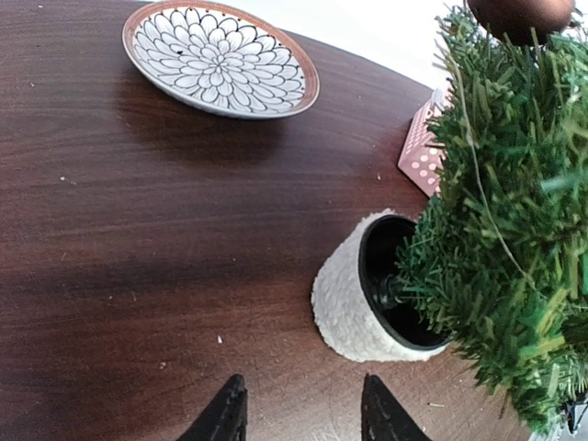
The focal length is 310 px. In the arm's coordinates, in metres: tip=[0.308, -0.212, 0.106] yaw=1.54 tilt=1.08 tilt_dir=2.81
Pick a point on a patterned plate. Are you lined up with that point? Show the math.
Patterned plate: at (215, 57)
Spot straight below the gripper: (226, 394)
Gap right in the image ≈ -0.068 m
Gap up in the image ≈ 0.301 m
Image right, in the arm's axes = (cos(yaw), sin(yaw)) = (cos(1.54), sin(1.54)) = (0.031, 1.000)
Image up, in the arm's axes = (-sin(yaw), cos(yaw)) = (-1.000, 0.031)
Move = gap right * image right + gap up * image up = -0.068 * (0.031, 1.000) + 0.301 * (-1.000, 0.031) = (-0.303, -0.059) m
Goal = tip + move = (0.308, -0.212) + (-0.303, -0.059) = (0.005, -0.271) m
Length of the move = sqrt((-0.303)^2 + (-0.059)^2) = 0.309 m
Lined up (within 0.02 m)? 0.309 >= 0.02, so no
